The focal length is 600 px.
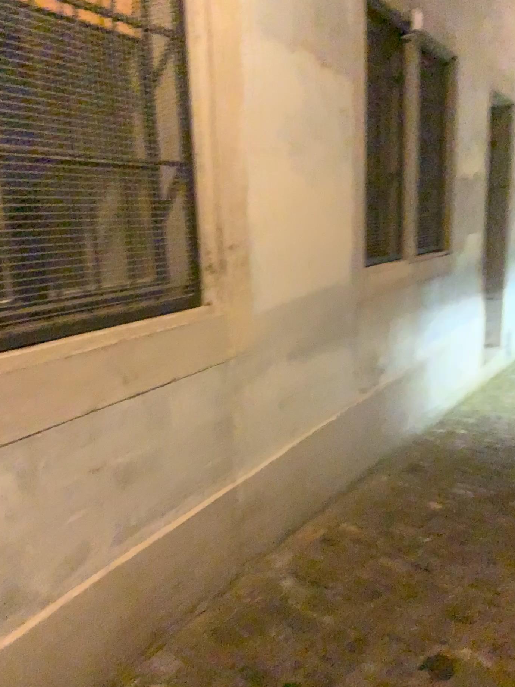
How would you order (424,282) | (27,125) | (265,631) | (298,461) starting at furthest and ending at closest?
(424,282)
(298,461)
(265,631)
(27,125)

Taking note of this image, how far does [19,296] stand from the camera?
1.48m

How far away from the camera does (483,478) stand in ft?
10.5

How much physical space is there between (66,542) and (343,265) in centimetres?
185

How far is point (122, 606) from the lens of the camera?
1643 millimetres

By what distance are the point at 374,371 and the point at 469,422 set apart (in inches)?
53.3

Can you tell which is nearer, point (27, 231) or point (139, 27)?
point (27, 231)

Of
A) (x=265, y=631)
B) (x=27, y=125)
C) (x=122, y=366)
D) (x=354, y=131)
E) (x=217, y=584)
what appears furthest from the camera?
(x=354, y=131)

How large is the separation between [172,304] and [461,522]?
5.50 ft

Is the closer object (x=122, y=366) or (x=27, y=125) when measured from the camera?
(x=27, y=125)

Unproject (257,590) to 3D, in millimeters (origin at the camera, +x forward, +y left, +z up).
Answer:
(2089, 2, -857)

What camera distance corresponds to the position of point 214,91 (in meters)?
1.85

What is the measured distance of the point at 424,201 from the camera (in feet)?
13.7

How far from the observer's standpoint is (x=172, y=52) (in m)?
1.80

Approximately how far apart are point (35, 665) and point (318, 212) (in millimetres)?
1923

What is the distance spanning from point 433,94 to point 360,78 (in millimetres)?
1463

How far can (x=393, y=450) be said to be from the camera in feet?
11.9

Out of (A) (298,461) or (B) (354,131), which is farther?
(B) (354,131)

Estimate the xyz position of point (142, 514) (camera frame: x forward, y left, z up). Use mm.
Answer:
(1708, 329, -487)

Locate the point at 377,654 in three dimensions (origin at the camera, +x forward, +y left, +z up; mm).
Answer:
(1776, -353, -916)

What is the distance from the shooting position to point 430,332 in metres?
4.24

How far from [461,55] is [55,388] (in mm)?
4125

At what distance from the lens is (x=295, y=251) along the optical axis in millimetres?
2413
